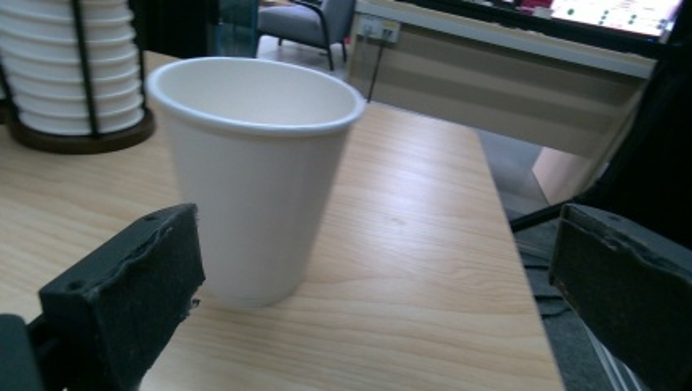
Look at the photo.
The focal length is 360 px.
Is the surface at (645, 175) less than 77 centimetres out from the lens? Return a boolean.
false

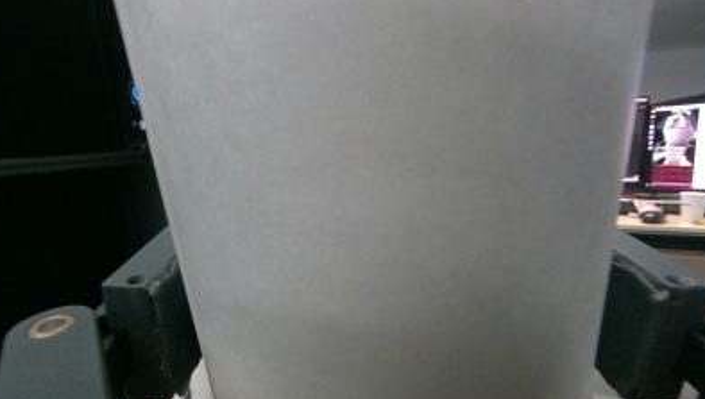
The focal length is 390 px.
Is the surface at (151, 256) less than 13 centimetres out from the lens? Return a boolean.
true

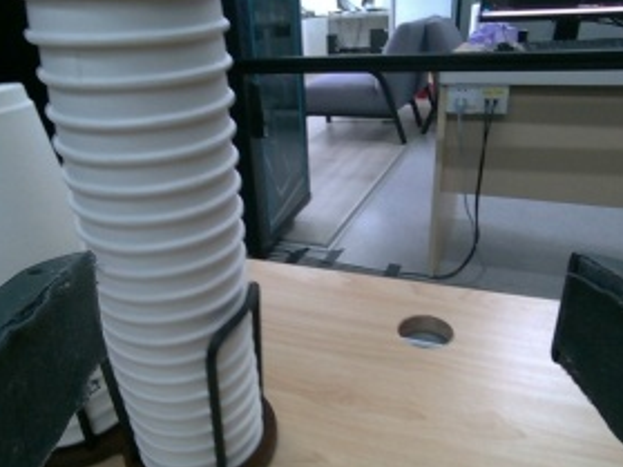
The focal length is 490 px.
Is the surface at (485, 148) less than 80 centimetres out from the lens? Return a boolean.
false

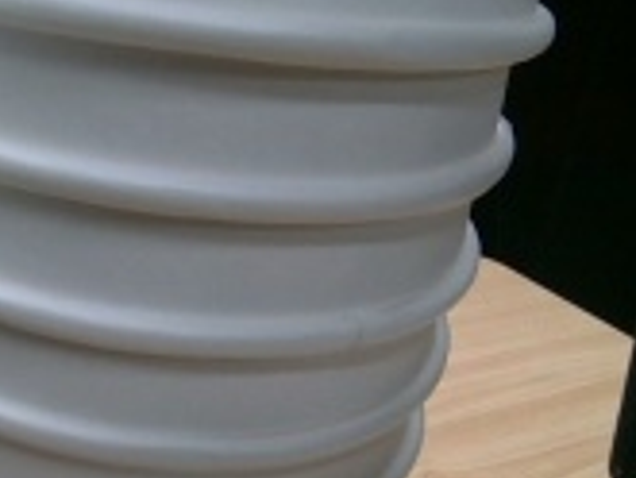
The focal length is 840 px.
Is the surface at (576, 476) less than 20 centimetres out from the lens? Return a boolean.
false

